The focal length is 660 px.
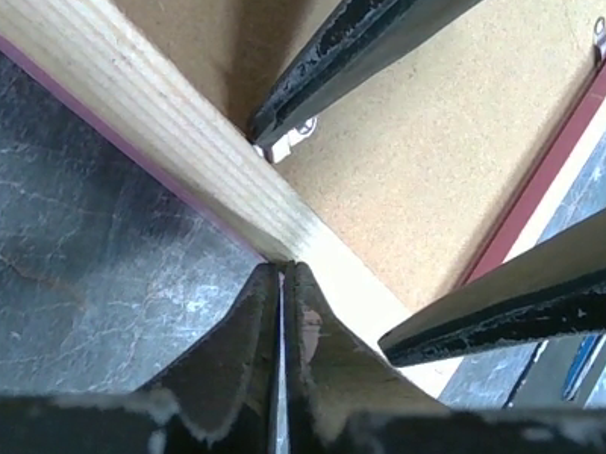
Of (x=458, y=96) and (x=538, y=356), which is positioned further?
(x=538, y=356)

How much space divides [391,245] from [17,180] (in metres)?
0.11

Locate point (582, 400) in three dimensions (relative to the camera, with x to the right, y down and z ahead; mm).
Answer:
(178, 110, 426)

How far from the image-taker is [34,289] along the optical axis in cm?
12.8

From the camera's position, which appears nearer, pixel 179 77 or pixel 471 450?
pixel 471 450

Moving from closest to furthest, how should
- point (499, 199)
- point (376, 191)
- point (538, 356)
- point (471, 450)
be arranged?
point (471, 450)
point (376, 191)
point (499, 199)
point (538, 356)

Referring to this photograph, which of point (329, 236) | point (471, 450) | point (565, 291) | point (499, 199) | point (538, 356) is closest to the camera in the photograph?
point (471, 450)

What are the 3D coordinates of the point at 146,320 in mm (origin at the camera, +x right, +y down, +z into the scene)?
(-36, 21, 151)

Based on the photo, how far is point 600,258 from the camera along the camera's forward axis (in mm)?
103

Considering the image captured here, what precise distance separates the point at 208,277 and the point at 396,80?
6.9 centimetres

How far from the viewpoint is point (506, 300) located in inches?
4.35

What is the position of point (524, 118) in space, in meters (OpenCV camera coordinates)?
(0.075, -0.037, 0.221)

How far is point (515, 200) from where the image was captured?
240 millimetres

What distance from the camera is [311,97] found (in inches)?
4.83

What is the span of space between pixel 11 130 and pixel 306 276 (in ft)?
0.20

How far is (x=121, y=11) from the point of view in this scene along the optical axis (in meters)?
0.11

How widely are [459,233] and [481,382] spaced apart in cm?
11.6

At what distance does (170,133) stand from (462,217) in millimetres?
129

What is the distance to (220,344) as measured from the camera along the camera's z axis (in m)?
0.10

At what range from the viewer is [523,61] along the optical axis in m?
0.21

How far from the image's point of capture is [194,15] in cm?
11.8

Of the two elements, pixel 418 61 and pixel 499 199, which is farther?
pixel 499 199

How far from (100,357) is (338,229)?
0.07 metres
